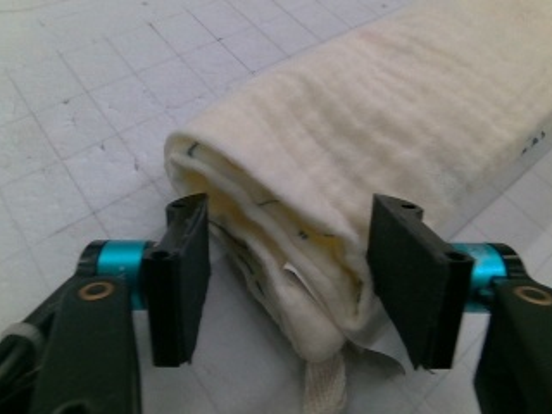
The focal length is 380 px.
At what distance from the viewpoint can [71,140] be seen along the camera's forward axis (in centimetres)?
12.2

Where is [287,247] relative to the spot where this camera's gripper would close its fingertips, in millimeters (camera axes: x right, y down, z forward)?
(0, 2, -27)

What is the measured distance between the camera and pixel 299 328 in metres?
0.083

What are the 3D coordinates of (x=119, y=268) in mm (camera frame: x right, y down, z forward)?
(-31, 12, 72)

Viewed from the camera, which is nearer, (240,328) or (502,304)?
(502,304)

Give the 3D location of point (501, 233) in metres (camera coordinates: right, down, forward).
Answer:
(0.076, 0.009, 0.130)

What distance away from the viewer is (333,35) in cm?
17.3

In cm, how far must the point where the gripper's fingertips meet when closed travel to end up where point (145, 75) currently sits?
8.5

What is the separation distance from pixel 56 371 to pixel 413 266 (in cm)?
6.2

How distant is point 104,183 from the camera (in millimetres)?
116

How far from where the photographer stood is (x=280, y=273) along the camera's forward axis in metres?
0.086

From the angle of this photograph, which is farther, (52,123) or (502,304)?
(52,123)

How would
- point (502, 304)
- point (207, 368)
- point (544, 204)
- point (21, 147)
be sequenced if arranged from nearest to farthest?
point (502, 304)
point (207, 368)
point (21, 147)
point (544, 204)

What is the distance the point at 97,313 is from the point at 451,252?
2.40 inches

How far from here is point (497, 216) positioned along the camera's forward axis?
0.134 m

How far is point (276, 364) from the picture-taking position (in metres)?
0.097

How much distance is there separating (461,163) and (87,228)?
106 millimetres

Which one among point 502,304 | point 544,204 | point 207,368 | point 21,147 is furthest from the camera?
point 544,204

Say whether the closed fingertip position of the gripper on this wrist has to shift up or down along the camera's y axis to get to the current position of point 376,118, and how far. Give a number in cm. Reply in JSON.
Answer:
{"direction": "up", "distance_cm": 3.1}

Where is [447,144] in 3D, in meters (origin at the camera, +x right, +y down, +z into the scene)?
(0.045, -0.017, 0.101)

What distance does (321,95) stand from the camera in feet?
0.337

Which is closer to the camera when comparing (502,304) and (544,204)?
(502,304)

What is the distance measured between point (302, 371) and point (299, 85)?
76 mm

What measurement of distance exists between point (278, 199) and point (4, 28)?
14.3 centimetres

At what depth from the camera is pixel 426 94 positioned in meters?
0.109

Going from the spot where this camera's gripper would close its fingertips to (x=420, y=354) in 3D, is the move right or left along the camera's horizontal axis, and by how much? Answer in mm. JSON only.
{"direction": "right", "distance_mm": 24}

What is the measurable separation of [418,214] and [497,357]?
0.101ft
